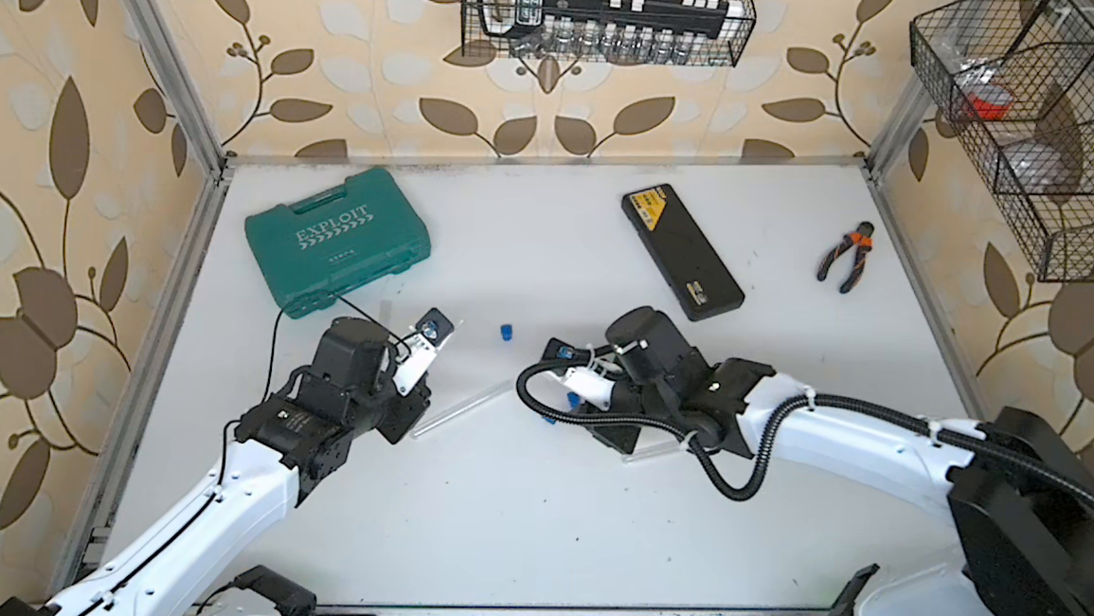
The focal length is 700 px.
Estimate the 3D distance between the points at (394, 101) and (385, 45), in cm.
11.2
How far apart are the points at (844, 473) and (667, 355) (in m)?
0.183
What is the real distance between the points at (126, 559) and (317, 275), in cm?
57.8
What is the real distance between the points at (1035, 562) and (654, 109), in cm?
85.9
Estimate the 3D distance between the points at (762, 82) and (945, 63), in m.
0.330
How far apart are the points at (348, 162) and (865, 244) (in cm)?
87.8
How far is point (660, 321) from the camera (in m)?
0.680
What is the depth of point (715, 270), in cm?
106.4
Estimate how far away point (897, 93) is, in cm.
115.9
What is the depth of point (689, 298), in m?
1.023
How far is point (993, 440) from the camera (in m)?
0.475
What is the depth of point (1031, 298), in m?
0.922
